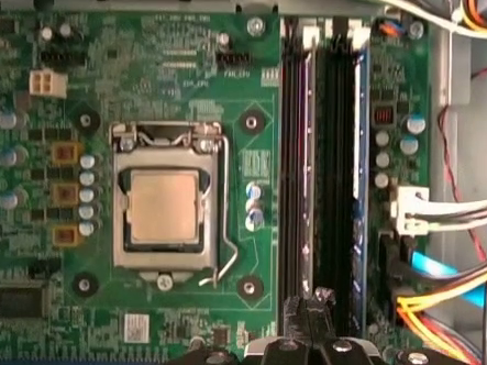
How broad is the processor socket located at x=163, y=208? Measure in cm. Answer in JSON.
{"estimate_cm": 3.2}

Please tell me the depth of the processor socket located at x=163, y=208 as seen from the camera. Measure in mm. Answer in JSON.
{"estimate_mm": 192}

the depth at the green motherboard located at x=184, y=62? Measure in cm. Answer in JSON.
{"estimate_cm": 19.8}

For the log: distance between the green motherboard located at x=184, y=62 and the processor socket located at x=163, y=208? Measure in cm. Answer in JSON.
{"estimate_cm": 6.6}

